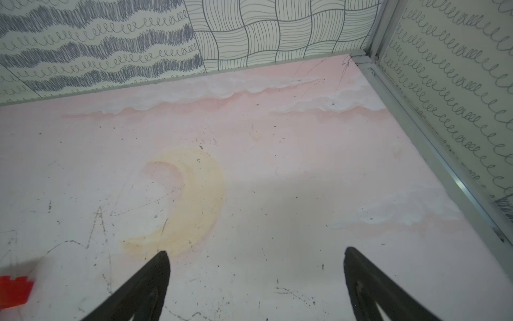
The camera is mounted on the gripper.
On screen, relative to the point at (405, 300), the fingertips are higher.
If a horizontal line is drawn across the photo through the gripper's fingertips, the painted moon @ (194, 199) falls above it.
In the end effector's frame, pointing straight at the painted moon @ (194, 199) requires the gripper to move down.
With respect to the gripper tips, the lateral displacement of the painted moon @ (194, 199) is 8.1 centimeters to the left.
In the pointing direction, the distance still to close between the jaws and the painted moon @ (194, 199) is 12.7 centimeters.
